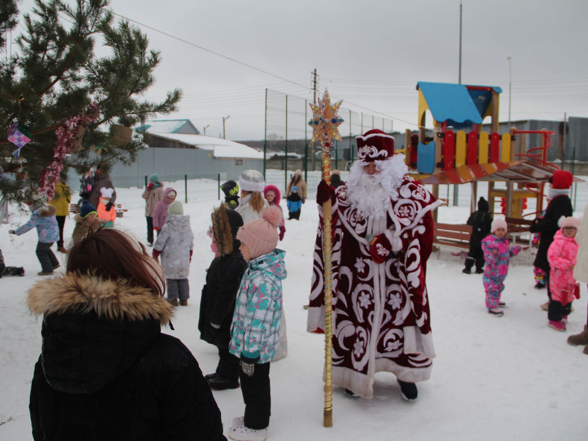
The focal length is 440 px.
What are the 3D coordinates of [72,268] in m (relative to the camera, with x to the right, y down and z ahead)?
(-0.73, 0.16, 1.42)

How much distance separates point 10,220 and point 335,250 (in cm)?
987

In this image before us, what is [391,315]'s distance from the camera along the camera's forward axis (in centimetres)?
334

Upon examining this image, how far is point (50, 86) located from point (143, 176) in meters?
18.4

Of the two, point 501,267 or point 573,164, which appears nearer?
point 501,267

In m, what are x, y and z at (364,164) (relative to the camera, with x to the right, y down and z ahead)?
(0.56, -0.44, 3.47)

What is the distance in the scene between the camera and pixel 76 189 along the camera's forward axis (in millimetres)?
17879

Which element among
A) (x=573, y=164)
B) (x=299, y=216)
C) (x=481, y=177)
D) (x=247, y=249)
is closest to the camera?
(x=247, y=249)

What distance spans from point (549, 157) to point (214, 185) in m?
22.8

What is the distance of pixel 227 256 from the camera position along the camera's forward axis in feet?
12.2

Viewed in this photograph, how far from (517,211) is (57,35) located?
10.3m

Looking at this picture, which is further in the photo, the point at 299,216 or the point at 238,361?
the point at 299,216

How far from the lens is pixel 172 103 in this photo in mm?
4151

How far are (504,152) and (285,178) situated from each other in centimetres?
784

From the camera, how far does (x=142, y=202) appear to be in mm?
14528

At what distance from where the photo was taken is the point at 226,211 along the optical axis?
4046mm

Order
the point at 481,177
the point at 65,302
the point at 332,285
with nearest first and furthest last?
the point at 65,302 → the point at 332,285 → the point at 481,177

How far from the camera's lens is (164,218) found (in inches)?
328

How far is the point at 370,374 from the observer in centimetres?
330

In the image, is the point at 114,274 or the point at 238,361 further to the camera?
the point at 238,361

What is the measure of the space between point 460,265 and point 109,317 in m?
8.09

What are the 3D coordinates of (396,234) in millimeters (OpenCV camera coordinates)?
(768, 102, 3274)

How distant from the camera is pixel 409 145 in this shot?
9.27 meters
